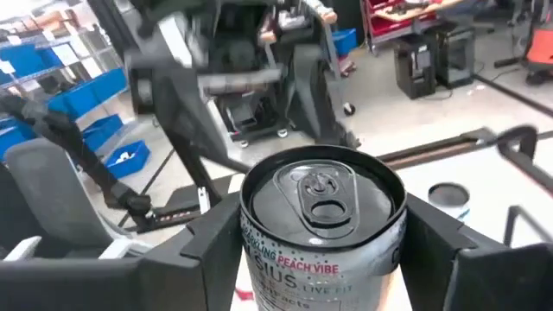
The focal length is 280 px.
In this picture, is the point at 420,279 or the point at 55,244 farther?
the point at 55,244

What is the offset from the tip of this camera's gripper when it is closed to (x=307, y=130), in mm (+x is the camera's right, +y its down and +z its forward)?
(20, -45, 175)

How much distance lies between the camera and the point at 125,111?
184.74 inches

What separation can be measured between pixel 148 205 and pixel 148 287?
2.879 feet

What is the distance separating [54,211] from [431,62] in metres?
3.026

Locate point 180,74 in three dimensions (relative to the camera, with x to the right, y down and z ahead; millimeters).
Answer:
(-77, -66, 220)

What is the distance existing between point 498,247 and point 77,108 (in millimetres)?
4113

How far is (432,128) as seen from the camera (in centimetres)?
226.1

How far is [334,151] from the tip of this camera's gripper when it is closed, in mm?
24

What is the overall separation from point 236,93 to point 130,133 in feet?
15.468

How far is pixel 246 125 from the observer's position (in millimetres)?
3079

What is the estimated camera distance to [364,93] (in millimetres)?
3258

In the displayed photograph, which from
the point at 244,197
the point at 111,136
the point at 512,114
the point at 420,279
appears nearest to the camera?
the point at 420,279

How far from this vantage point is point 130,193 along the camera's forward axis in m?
0.785

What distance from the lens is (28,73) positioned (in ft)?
9.192

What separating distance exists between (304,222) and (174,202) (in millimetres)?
2638

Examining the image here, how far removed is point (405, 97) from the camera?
2.862 meters

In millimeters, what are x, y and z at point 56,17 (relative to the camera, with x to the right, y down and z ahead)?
(-2621, -1657, 3265)

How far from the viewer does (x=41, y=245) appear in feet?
4.454

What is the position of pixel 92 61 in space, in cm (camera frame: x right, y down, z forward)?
(-246.9, -127.3, 366.6)

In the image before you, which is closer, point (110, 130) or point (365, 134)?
point (365, 134)

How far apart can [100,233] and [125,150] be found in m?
2.802

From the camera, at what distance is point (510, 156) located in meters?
0.613

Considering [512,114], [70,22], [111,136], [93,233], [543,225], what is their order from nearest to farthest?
[543,225], [93,233], [512,114], [70,22], [111,136]

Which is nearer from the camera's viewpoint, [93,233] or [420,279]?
[420,279]

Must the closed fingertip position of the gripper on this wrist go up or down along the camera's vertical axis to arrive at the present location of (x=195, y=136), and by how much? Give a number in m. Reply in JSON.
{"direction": "up", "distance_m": 0.036}

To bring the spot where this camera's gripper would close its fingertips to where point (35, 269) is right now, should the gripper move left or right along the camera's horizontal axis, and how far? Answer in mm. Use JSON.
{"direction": "left", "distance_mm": 41}
